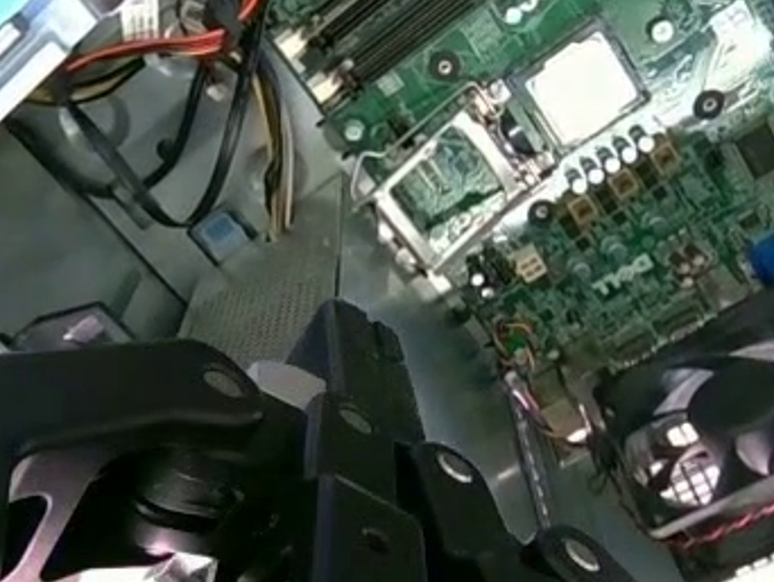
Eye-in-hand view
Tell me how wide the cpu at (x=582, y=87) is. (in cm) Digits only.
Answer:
3.4
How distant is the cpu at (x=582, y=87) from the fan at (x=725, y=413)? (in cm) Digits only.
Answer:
13.8
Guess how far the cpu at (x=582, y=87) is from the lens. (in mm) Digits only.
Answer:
349
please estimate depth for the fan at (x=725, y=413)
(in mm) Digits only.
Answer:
313
